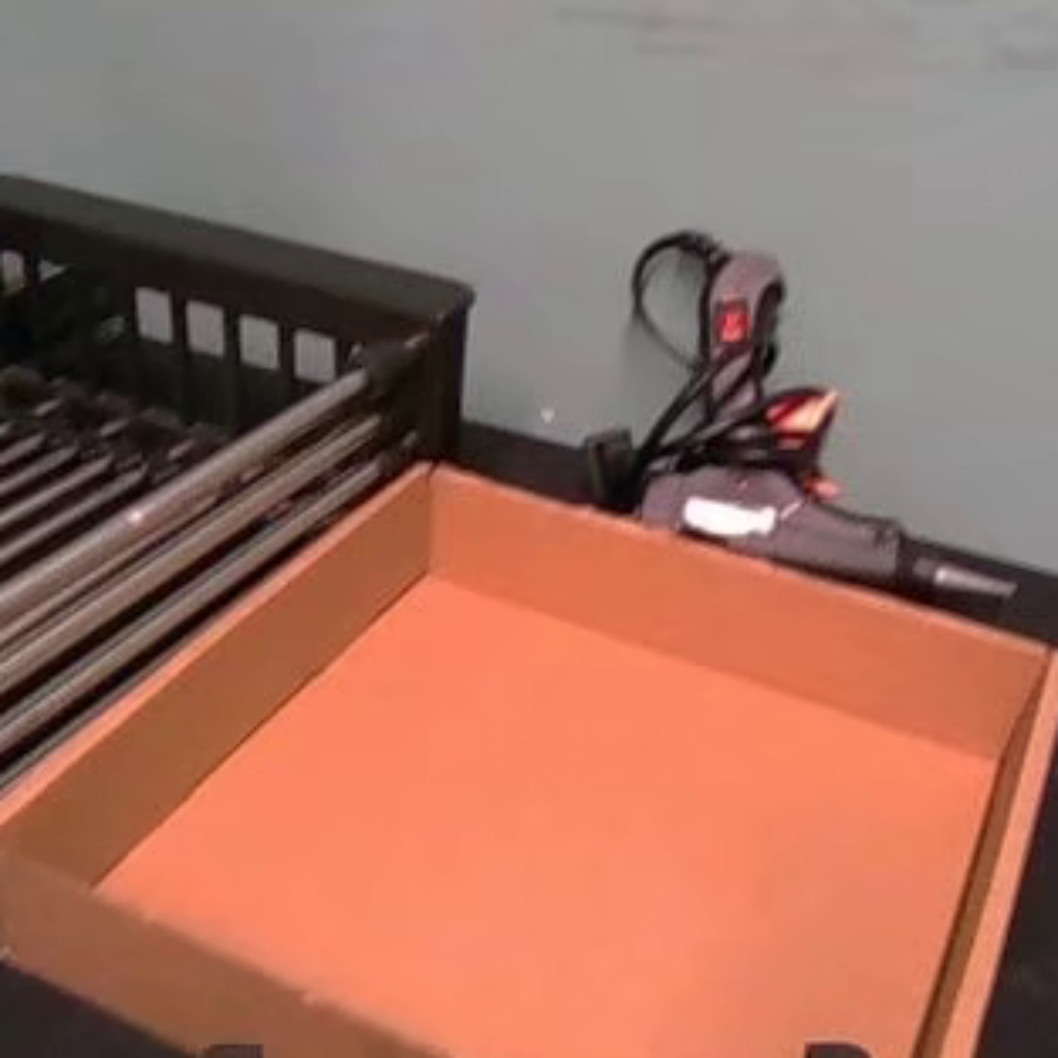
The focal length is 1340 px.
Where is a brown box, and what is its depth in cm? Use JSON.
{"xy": [542, 816], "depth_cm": 34.9}
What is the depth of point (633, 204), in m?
0.47
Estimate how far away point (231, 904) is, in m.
0.32
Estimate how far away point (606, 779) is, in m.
0.36
